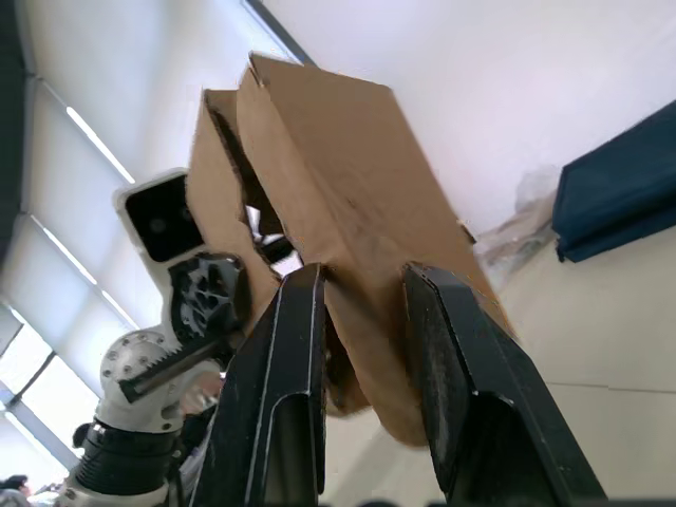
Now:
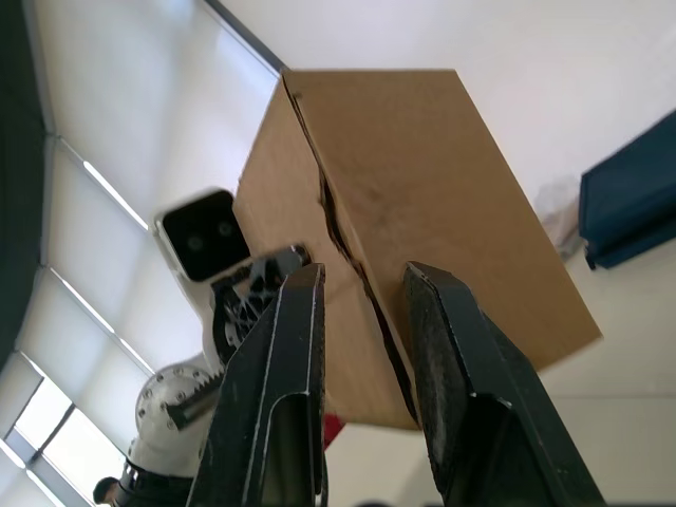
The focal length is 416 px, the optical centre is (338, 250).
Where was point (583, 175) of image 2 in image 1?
[564, 168]
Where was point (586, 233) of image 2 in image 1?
[558, 226]
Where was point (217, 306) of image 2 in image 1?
moved
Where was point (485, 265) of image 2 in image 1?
hidden
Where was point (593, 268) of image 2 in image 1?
[562, 261]
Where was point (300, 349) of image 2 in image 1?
on the gripper
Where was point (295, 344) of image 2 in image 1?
on the gripper
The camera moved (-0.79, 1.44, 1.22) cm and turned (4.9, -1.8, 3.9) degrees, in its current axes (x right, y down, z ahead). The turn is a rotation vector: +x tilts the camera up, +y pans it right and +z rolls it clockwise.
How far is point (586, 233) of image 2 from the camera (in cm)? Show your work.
Match in image 1: (558, 226)
Lens distortion: small
With the camera's turn undone = (558, 226) rotated by (-4.9, 1.8, -3.9) degrees = (573, 246)
Disparity in x = 573 − 586 = -13 px
Pixels from centre = 573 − 338 = 235 px
Depth = (focal length × move right − pixels from centre × move ahead) ÷ disparity = (416 × (-0.79) − 235 × 1.22) ÷ (-13) = (-328.64 − 286.7) ÷ (-13) = -615.34 ÷ (-13) = 47.3 cm
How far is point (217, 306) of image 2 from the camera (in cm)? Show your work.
Match in image 1: it moved, so can't triangulate
Estimated depth ≈ 20.2 cm
